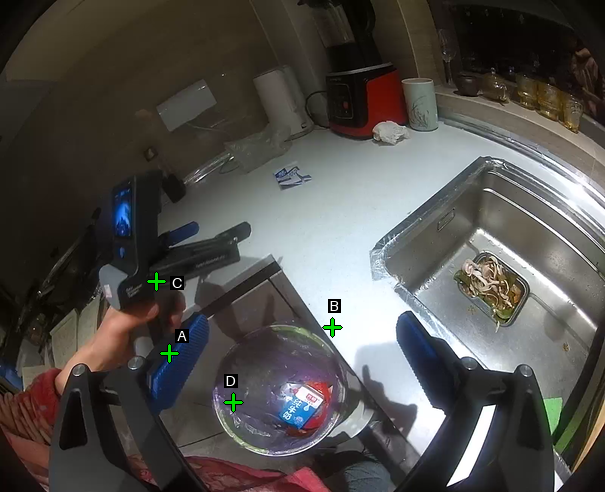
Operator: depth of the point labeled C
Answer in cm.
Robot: 17.4 cm
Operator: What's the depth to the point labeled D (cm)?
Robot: 39.1 cm
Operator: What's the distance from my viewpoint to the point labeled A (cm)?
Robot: 7.6 cm
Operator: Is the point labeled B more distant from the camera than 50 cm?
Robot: no
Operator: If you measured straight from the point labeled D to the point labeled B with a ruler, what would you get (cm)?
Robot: 31.4 cm
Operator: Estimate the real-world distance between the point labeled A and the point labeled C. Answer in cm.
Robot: 12.3 cm
